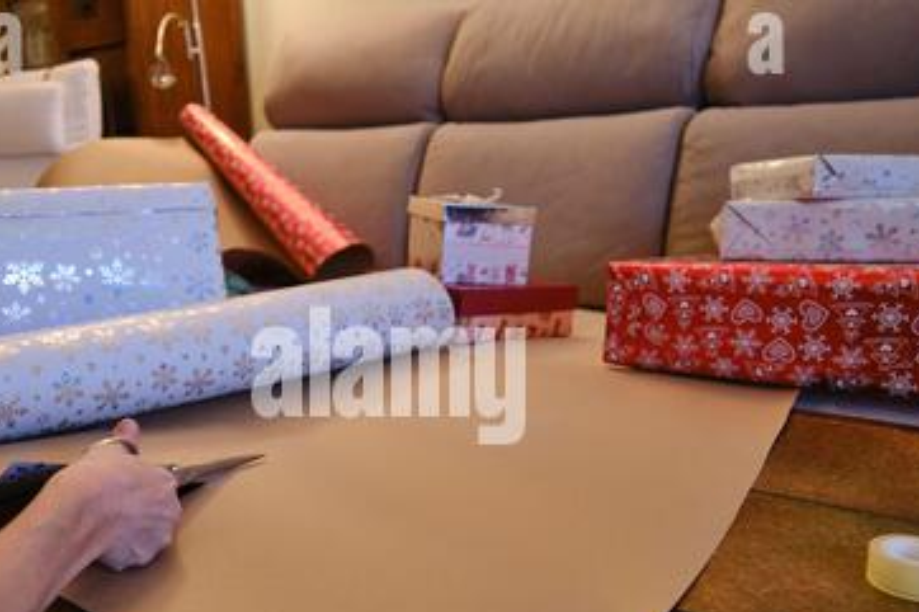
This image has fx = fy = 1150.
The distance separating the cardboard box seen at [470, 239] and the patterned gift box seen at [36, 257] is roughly 0.58 meters.
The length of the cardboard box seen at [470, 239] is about 0.17 meters.
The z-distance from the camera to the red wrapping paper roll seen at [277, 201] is 2.07 meters.
